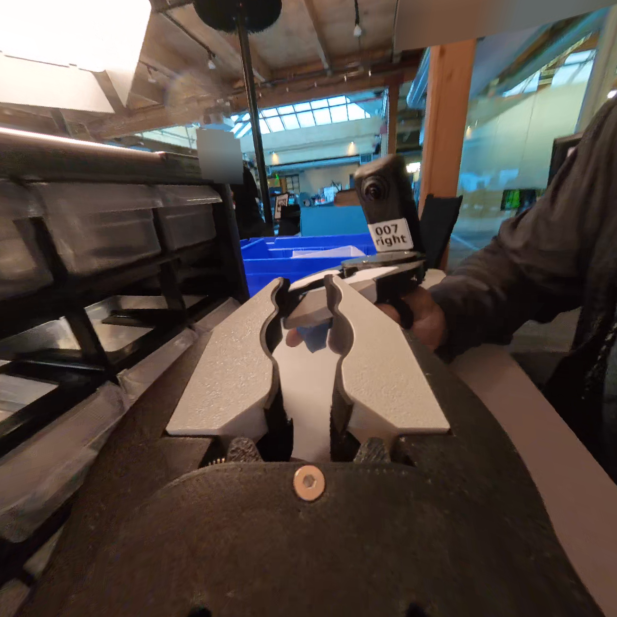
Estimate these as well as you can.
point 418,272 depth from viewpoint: 18.6 cm
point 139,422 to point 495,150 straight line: 507.3 cm
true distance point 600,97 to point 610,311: 340.8 cm
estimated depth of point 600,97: 216.3 cm
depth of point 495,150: 369.5 cm
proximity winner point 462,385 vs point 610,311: point 462,385
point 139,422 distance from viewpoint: 6.5 cm
